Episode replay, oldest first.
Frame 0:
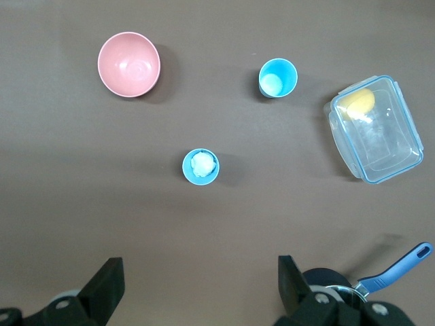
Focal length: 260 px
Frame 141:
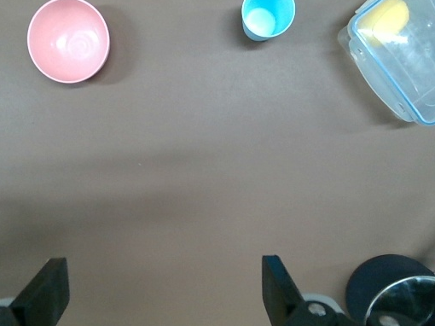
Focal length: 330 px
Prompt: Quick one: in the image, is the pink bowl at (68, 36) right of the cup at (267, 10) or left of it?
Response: left

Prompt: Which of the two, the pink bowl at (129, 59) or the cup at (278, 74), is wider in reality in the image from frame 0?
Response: pink bowl

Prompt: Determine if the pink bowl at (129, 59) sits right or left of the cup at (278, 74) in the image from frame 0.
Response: left

